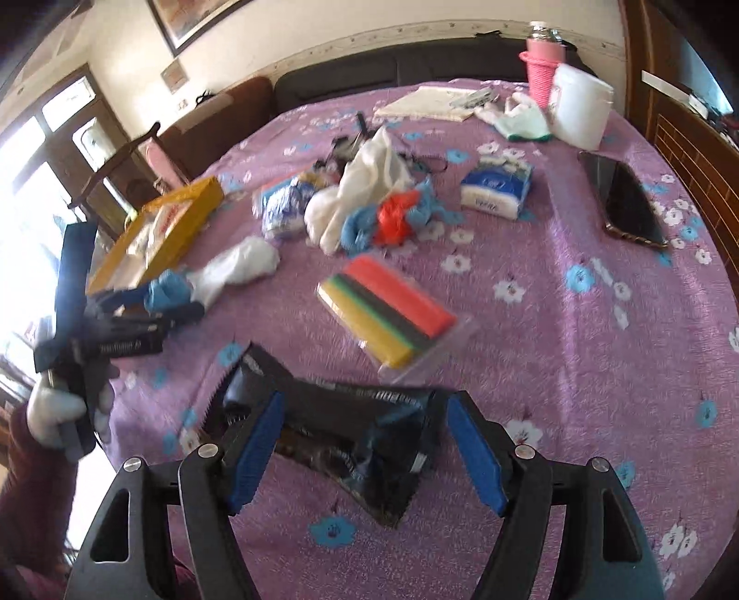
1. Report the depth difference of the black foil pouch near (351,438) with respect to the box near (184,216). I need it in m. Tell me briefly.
Something like -0.209 metres.
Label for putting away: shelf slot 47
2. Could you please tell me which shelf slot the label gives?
The label gives shelf slot 47.
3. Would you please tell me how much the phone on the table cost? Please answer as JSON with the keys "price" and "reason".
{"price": null, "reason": "Sorry, the price can't be told from the photo."}
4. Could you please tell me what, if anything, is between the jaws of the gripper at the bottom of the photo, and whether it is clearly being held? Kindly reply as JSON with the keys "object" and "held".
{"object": "shiny black packet", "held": "unclear from the photo"}
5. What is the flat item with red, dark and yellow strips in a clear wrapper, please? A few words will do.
Strips that look like modelling clay
